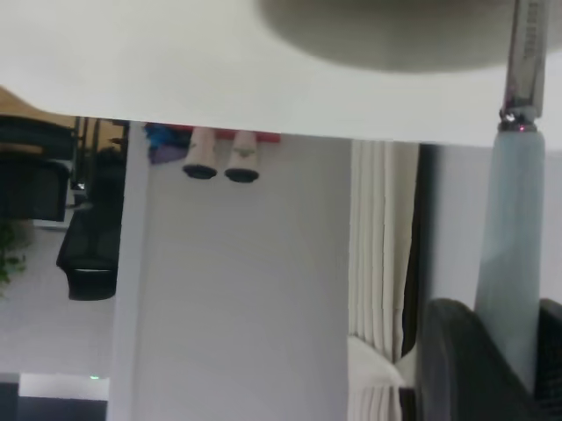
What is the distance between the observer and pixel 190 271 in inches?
61.26

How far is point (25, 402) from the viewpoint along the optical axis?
4293 mm

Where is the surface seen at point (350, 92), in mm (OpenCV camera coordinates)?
(54, -106, 456)

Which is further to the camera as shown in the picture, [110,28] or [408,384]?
[408,384]

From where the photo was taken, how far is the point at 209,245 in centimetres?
156.2

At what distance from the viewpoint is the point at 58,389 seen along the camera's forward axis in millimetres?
4292

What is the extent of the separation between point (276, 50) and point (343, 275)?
119.9 centimetres

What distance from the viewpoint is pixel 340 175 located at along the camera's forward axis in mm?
1565

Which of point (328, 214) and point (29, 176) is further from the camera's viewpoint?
point (29, 176)

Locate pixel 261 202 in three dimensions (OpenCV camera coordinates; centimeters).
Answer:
(-7.5, -4.3, 156.9)

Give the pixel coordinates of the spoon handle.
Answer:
(514,220)

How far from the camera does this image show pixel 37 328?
423.5 cm

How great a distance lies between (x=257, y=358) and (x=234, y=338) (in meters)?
0.09

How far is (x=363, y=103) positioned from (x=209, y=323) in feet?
3.83

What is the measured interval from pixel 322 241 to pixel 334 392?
0.42 meters

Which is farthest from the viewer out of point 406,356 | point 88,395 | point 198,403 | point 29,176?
point 88,395

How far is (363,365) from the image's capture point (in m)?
1.13

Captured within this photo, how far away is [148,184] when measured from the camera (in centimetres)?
158.1
